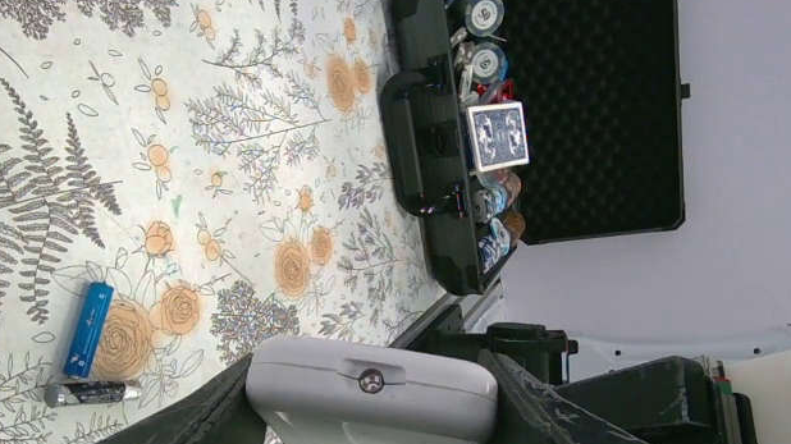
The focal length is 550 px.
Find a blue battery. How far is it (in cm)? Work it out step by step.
Pixel: (100, 292)
Edge pixels: (74, 377), (103, 282)
Size in pixels = √((103 - 74)² + (377 - 282)²) = 99 px
Actual size ≈ 4.3 cm
Distance from the camera = focal length × actual size / size in pixels = 550 × 4.3 / 99 = 23.9 cm
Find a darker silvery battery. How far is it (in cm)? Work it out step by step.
Pixel: (81, 392)
Edge pixels: (44, 395), (141, 390)
Size in pixels = √((141 - 44)² + (395 - 390)²) = 97 px
Actual size ≈ 4.3 cm
Distance from the camera = focal length × actual size / size in pixels = 550 × 4.3 / 97 = 24.4 cm
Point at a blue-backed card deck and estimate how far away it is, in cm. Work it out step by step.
Pixel: (495, 122)
Edge pixels: (493, 103), (501, 167)
Size in pixels = √((501 - 493)² + (167 - 103)²) = 64 px
Actual size ≈ 6.5 cm
Distance from the camera = focal length × actual size / size in pixels = 550 × 6.5 / 64 = 55.9 cm
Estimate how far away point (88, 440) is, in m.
0.247
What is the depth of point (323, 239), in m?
0.425
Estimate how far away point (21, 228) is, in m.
0.224
